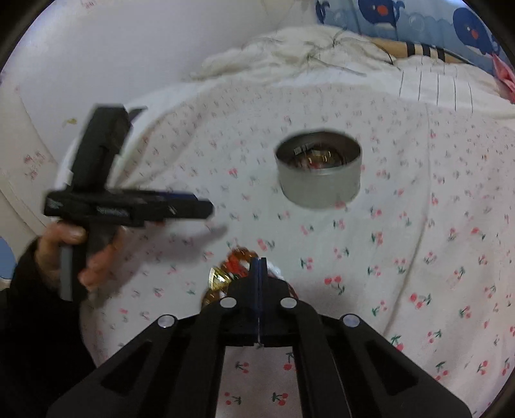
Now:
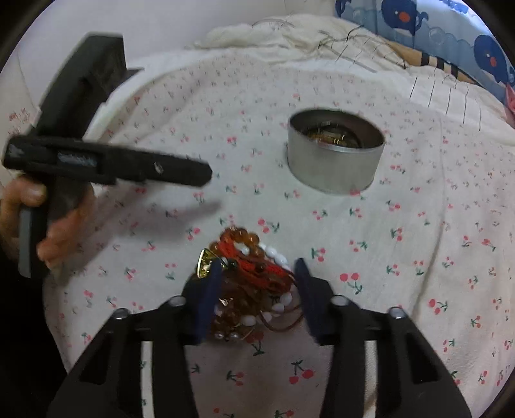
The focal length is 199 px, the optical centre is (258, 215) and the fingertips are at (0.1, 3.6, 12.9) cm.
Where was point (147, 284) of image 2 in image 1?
[173, 299]
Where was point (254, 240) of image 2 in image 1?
[254, 257]
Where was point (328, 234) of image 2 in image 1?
[315, 246]
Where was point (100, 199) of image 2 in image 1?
[128, 235]
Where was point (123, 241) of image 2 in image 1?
[150, 267]
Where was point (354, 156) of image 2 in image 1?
[334, 175]
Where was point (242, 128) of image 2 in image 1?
[241, 159]
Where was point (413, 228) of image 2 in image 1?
[394, 230]
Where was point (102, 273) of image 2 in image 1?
[134, 294]
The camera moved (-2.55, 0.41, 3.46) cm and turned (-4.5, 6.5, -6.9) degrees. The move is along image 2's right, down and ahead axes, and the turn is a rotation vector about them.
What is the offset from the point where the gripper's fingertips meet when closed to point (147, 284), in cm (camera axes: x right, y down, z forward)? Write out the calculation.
In image 1: (173, 299)
Lens distortion: too large to triangulate
Depth ≈ 13.6 cm
Right of the camera ≈ -9.0 cm
Down from the camera ≈ 5.6 cm
From the fingertips = (right, down, depth) - fingertips = (-9.0, 5.6, 13.6) - (0.1, 3.6, 12.9) = (-9.1, 2.0, 0.7) cm
Would closing now pinch that exact spot? no
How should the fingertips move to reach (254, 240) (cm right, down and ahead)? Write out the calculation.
In image 1: (254, 257)
Lens distortion: small
With the camera's turn undone = (254, 257) rotated by (4.5, -6.5, 6.9) degrees = (227, 239)
Disparity in x = 227 - 254 = -27 px
Pixels from centre = 227 - 258 = -31 px
Depth = (focal length · move right - pixels from centre · move ahead) / disparity = (199 · (-2.55) - (-31) · 3.46) / (-27) = (-507.45 - (-107.26)) / (-27) = -400.19 / (-27) = 14.8 cm
Right of the camera = (x - centre x) · depth / focal length = (254 - 258) · 14.8 / 199 = -0.3 cm
Down from the camera = (y - centre y) · depth / focal length = (240 - 215) · 14.8 / 199 = 1.9 cm
From the fingertips = (right, down, depth) - fingertips = (-0.3, 1.9, 14.8) - (0.1, 3.6, 12.9) = (-0.4, -1.7, 1.9) cm
Would closing now pinch that exact spot? no
